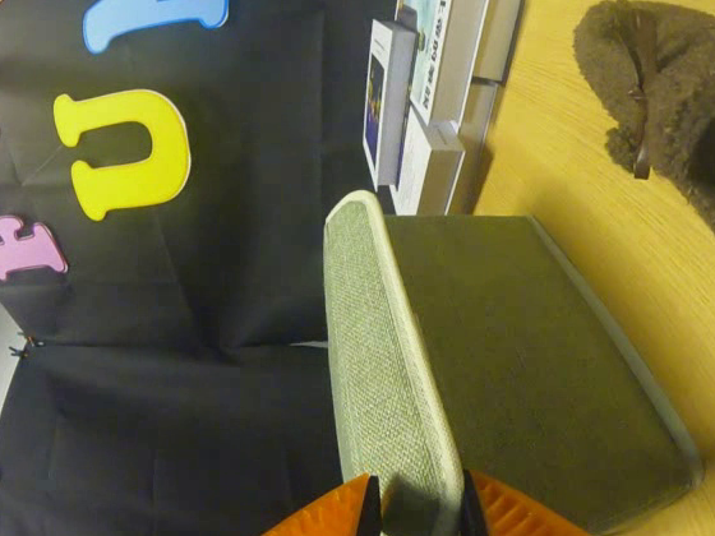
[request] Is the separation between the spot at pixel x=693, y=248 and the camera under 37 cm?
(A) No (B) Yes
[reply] B
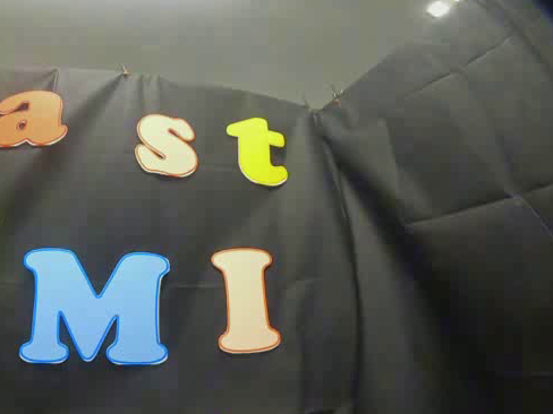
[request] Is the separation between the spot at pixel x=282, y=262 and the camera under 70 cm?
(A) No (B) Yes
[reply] A
